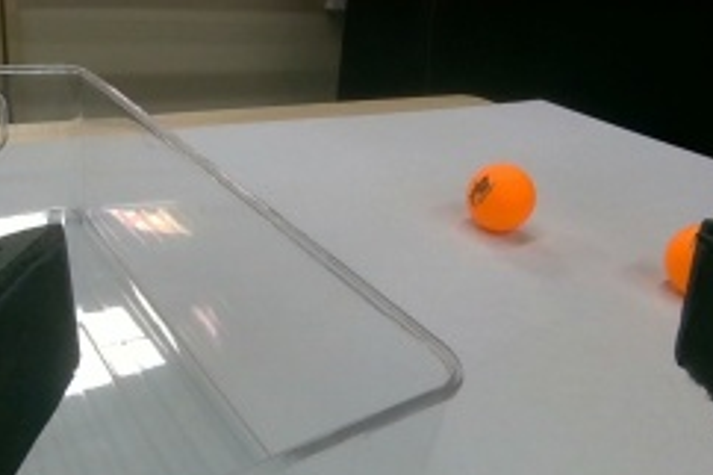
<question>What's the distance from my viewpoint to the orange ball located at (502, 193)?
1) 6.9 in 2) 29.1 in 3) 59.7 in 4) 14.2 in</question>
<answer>4</answer>
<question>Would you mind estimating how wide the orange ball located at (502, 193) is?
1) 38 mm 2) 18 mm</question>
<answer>1</answer>
